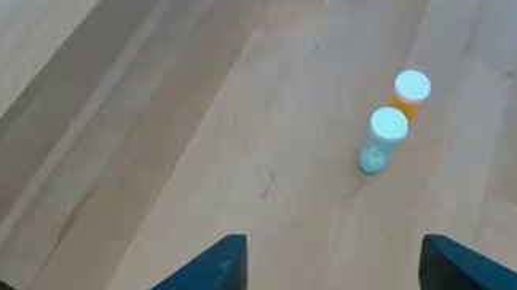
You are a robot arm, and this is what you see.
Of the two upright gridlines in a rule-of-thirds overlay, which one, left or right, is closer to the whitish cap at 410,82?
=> right
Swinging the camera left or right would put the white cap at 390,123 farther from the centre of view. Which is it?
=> left
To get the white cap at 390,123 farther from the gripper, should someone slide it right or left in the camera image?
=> right
